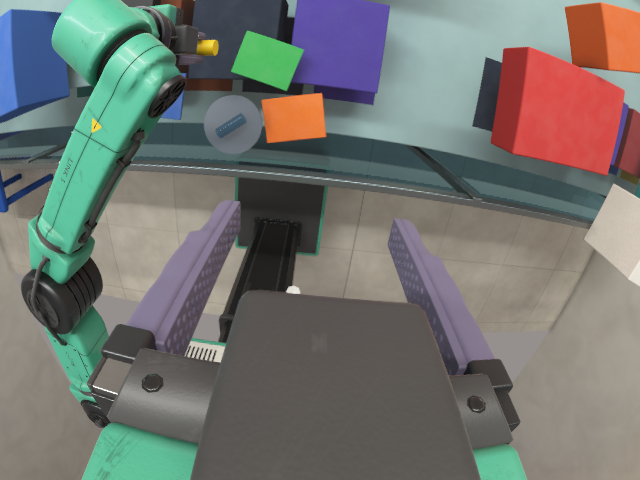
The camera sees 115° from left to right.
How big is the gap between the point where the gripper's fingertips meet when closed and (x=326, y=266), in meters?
1.638

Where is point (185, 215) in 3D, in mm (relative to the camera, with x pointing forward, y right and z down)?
(1640, -740, -135)

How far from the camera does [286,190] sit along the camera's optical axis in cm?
132.4

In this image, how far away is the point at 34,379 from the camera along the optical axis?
203.5 cm

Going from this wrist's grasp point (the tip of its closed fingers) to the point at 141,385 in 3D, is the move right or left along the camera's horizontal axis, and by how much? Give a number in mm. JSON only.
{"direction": "left", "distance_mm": 33}

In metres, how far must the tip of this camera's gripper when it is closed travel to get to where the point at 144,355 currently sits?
0.121

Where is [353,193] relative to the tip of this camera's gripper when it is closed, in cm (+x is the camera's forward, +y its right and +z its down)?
(141.8, 17.1, -22.6)

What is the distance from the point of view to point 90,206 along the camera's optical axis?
0.745 ft

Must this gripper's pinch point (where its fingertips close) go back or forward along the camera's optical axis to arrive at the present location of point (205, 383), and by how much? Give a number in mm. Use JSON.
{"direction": "back", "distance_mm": 113}

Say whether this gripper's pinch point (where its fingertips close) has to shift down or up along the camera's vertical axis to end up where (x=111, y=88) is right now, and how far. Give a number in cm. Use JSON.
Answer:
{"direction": "up", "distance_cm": 10.1}

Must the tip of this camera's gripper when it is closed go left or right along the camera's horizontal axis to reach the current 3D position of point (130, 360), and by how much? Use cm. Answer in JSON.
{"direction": "left", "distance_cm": 4.4}

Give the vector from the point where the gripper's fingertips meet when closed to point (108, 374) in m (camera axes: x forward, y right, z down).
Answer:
(-0.109, -0.048, 0.041)

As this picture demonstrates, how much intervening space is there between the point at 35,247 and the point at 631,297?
2611mm

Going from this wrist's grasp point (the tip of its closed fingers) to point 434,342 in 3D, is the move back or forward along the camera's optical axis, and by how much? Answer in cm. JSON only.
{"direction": "back", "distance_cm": 12.4}

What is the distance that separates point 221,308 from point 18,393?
2.419 m

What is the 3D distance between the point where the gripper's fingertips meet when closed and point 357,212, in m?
1.487

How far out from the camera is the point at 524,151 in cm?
52.3

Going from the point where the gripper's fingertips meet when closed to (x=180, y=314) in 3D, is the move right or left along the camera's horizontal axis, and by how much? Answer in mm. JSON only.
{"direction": "left", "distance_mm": 40}

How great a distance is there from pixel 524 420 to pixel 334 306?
3.239m

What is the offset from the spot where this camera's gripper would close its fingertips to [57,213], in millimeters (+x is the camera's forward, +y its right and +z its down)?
(59, -245, -16)
